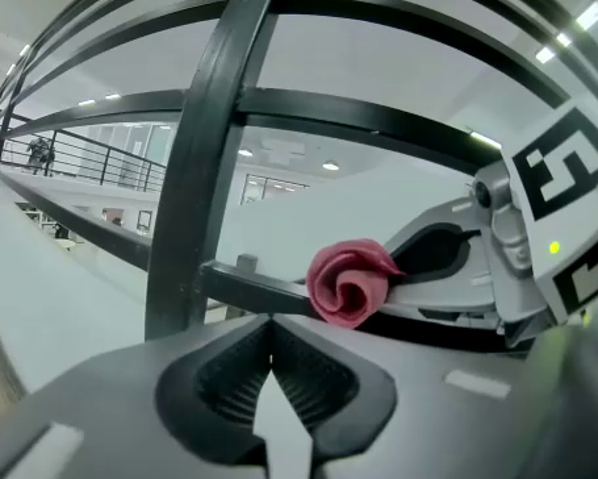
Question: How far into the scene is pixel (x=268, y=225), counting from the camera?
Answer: That's 1493 mm.

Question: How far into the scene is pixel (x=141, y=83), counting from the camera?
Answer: That's 2510 mm.

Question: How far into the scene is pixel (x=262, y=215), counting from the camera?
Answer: That's 1493 mm.

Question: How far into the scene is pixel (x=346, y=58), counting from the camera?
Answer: That's 2621 mm.

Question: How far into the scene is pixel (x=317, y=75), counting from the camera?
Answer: That's 3166 mm.

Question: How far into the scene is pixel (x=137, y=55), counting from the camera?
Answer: That's 1955 mm.

